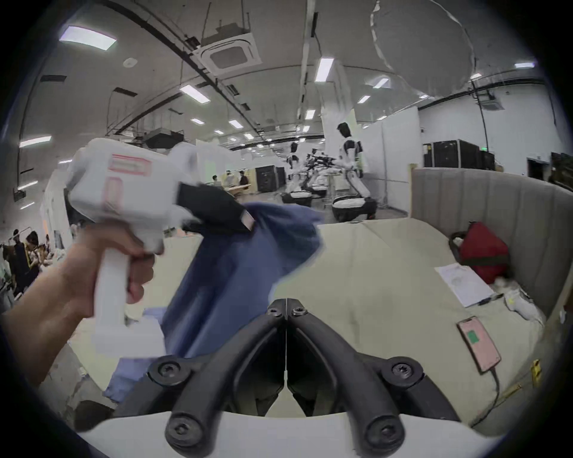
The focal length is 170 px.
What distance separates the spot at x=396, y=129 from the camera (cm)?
Around 214.0 cm.
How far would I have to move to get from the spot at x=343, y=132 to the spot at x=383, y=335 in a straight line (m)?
My estimate is 2.610 m.
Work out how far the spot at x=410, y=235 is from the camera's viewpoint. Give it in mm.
The depth is 719 mm.
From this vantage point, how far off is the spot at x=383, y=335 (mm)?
About 283 mm from the camera.
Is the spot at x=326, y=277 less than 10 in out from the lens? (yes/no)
no
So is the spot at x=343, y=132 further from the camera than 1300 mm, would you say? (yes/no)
yes
